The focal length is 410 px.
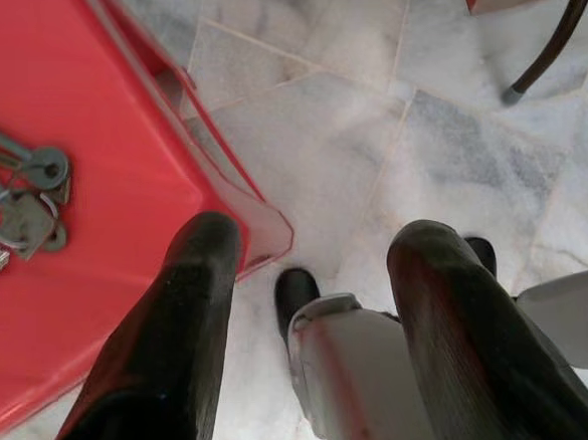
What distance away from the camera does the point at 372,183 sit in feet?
2.106

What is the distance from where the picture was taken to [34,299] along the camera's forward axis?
0.195m

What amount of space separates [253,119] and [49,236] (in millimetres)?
474

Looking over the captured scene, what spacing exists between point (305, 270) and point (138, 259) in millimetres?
450

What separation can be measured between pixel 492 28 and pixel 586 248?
0.381m

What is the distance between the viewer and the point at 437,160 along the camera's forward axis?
25.40 inches

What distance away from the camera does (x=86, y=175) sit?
195 mm

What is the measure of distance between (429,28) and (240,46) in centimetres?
29.6

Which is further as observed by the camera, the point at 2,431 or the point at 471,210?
the point at 471,210

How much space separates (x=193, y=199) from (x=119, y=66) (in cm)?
7.5

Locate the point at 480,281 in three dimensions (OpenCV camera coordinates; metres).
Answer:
(0.033, 0.011, 0.073)

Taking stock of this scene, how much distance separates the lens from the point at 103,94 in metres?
0.196

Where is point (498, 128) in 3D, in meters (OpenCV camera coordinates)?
(0.322, -0.145, 0.648)

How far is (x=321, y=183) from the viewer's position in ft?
2.098

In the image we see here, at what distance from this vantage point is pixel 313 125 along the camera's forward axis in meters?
0.638

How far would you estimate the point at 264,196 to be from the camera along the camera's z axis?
636mm

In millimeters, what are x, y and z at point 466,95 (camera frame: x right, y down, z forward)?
(271, -195, 646)

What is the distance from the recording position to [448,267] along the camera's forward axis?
78 millimetres

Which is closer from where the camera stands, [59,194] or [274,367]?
[59,194]

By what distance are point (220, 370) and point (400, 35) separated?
667 millimetres

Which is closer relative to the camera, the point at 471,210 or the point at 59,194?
the point at 59,194
